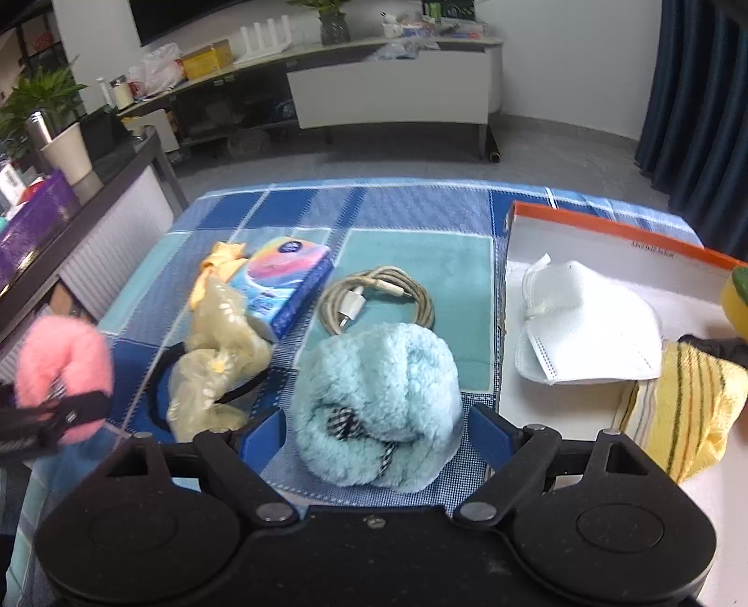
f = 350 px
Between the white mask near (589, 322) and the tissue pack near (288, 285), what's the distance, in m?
0.167 m
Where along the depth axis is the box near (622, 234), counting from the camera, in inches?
7.2 in
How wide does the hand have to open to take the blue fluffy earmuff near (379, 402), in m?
0.069 m
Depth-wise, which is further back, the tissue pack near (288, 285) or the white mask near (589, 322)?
the tissue pack
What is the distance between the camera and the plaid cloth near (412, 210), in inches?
11.1 in
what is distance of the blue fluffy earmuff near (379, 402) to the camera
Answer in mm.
120 mm
